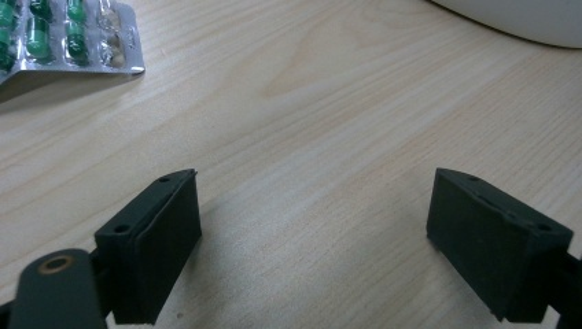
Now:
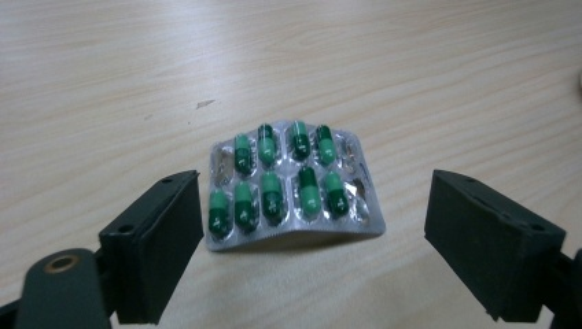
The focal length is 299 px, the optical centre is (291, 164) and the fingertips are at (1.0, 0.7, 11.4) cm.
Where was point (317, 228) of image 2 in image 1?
[51, 69]
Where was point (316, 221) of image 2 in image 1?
[50, 63]
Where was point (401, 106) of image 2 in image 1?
out of view
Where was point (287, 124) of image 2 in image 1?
out of view
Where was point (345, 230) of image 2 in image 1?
[87, 71]
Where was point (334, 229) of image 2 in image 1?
[73, 70]
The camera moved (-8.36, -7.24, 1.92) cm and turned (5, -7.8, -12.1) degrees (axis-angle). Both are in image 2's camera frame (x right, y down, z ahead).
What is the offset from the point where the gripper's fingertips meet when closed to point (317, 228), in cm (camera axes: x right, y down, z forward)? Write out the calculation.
Same point in image 1: (51, 69)
Lens distortion: small
Without the rotation = (51, 69) rotated by (-5, 7.8, 12.1) degrees = (136, 65)
Disparity in x = 136 - 317 = -181 px
Pixels from centre = 136 - 291 = -155 px
Depth = (focal length × move right - pixels from centre × move ahead) / disparity = (299 × (-8.36) - (-155) × 1.92) / (-181) = (-2499.64 - (-297.6)) / (-181) = -2202.04 / (-181) = 12.2 cm
Right of the camera = (x - centre x) × depth / focal length = (317 - 291) × 12.2 / 299 = 1.1 cm
Down from the camera = (y - centre y) × depth / focal length = (228 - 164) × 12.2 / 299 = 2.6 cm
From the fingertips = (right, down, depth) - fingertips = (1.1, 2.6, 12.2) - (1.0, 0.7, 11.4) = (0.1, 1.9, 0.8) cm
Would closing now pinch that exact spot? no
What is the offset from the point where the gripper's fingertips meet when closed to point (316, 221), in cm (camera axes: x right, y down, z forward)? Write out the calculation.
Same point in image 1: (50, 63)
Lens distortion: small
Without the rotation = (50, 63) rotated by (-5, 7.8, 12.1) degrees = (136, 60)
Disparity in x = 136 - 316 = -180 px
Pixels from centre = 136 - 291 = -155 px
Depth = (focal length × move right - pixels from centre × move ahead) / disparity = (299 × (-8.36) - (-155) × 1.92) / (-180) = (-2499.64 - (-297.6)) / (-180) = -2202.04 / (-180) = 12.2 cm
Right of the camera = (x - centre x) × depth / focal length = (316 - 291) × 12.2 / 299 = 1.0 cm
Down from the camera = (y - centre y) × depth / focal length = (221 - 164) × 12.2 / 299 = 2.3 cm
From the fingertips = (right, down, depth) - fingertips = (1.0, 2.3, 12.2) - (1.0, 0.7, 11.4) = (0.0, 1.6, 0.8) cm
Would closing now pinch that exact spot? maybe
